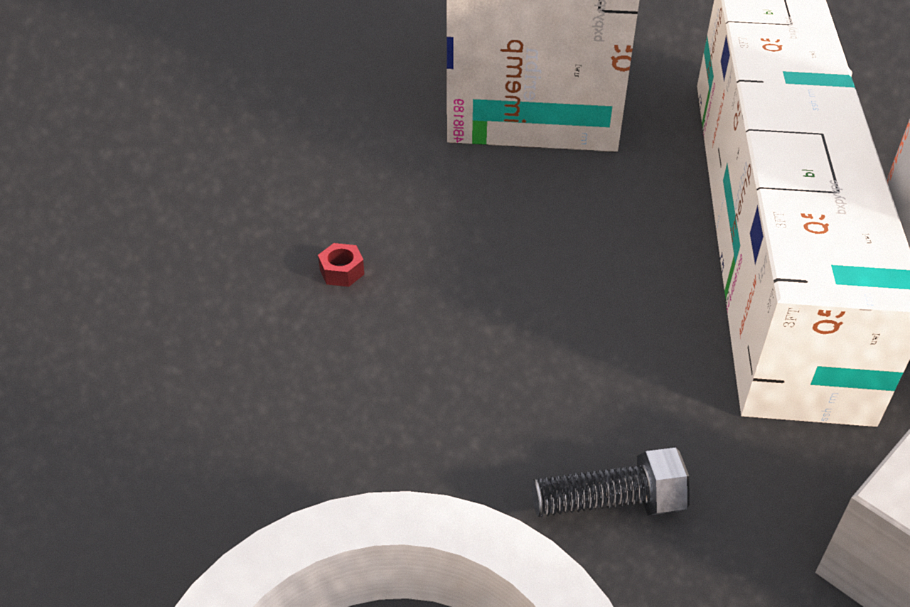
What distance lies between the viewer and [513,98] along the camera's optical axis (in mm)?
362

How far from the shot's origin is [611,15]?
33.6 cm

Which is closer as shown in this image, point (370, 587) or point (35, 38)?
point (370, 587)

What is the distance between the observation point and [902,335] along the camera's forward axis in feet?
0.84

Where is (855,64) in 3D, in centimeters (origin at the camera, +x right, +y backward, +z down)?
(16.7, -42.0, -10.0)

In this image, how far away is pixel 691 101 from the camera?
0.40 m

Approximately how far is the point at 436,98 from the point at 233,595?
0.24 meters

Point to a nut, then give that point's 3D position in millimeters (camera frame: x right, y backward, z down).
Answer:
(341, 257), at (-37, -328, -15)

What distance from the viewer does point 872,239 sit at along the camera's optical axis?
0.27 meters

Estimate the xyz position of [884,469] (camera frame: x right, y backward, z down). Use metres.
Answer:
(0.098, -0.231, 0.038)

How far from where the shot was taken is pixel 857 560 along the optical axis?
0.773 ft

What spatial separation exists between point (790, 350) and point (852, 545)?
2.10 inches

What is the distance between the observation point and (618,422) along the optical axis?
28.4 cm

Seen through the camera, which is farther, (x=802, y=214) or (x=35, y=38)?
(x=35, y=38)

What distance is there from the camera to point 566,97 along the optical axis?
359mm

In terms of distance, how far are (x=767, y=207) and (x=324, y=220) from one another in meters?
0.15

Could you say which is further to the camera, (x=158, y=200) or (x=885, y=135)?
(x=885, y=135)

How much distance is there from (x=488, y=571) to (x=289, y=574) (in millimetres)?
44
